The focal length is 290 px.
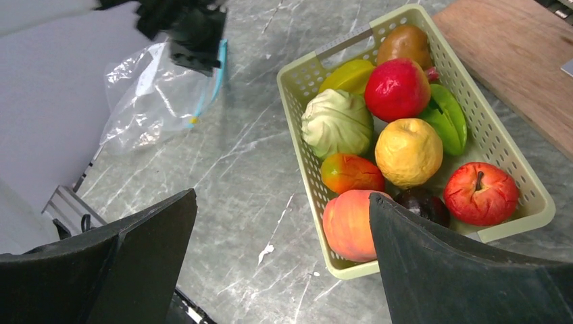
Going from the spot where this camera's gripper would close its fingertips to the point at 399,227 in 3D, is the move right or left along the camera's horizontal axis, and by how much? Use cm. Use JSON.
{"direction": "right", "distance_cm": 4.4}

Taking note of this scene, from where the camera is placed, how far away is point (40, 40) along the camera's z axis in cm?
58.2

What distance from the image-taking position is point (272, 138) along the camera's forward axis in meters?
0.493

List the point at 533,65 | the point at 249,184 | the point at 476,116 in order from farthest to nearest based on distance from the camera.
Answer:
the point at 249,184 > the point at 533,65 > the point at 476,116

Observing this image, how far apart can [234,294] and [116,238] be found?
0.384 metres

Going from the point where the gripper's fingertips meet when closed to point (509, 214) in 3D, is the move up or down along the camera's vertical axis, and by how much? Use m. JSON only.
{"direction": "down", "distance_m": 0.033}

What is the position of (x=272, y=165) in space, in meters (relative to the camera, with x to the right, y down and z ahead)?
(-0.031, 0.007, 0.475)

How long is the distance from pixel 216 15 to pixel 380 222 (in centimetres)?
40.6

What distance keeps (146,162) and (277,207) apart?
1.068 ft

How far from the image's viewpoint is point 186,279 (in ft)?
1.538

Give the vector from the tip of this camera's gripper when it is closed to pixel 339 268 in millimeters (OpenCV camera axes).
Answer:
(55, 93, 155)

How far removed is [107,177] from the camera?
0.641 meters

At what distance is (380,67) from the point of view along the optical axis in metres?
0.340

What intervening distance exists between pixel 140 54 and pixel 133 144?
0.858ft

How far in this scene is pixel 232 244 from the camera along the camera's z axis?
17.94 inches

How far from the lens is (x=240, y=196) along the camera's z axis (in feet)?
1.574

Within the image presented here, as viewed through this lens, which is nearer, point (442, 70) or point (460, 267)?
point (460, 267)

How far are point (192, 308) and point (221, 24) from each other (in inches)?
16.89

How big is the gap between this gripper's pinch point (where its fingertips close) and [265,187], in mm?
319

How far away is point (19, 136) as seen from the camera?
60.4 cm

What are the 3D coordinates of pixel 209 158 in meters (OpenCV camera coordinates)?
(-0.151, -0.003, 0.535)

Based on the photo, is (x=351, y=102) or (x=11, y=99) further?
(x=11, y=99)

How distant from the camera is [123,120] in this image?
687 millimetres

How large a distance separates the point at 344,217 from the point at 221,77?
16.82 inches

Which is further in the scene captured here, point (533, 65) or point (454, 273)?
point (533, 65)

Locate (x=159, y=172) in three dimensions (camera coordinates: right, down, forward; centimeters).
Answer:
(-26.2, 2.3, 57.7)

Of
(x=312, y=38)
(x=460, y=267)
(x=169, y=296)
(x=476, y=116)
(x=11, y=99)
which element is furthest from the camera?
(x=11, y=99)
